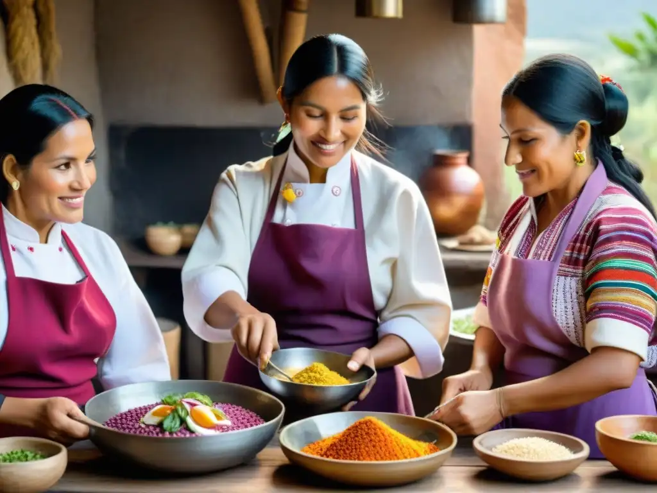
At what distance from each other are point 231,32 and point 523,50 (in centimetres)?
156

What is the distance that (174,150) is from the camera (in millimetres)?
5152

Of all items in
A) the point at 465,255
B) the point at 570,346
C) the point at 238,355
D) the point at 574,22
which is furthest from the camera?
the point at 574,22

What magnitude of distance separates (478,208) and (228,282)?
100 inches

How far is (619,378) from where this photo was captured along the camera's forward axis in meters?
1.98

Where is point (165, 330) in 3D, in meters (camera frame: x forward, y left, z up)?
(4.50, 0.78, -0.40)

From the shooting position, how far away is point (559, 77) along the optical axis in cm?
213

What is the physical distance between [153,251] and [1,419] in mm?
2858

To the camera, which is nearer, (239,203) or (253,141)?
(239,203)

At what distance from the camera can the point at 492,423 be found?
2.04m

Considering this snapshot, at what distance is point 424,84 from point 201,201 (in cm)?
137

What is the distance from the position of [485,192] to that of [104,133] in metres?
2.10

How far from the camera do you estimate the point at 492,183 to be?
5117mm

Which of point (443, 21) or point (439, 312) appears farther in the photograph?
point (443, 21)

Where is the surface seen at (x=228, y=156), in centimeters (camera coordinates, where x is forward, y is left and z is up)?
(513, 54, 49)

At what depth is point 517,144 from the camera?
2.16 m

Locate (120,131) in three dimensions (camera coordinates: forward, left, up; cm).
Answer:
(513, 113, 63)

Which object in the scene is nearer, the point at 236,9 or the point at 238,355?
the point at 238,355

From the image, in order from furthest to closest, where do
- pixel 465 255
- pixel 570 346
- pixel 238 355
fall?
pixel 465 255, pixel 238 355, pixel 570 346

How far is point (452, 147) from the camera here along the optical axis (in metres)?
5.04

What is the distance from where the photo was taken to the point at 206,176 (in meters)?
5.17

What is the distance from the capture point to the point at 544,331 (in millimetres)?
2174

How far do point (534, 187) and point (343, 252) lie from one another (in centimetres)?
54
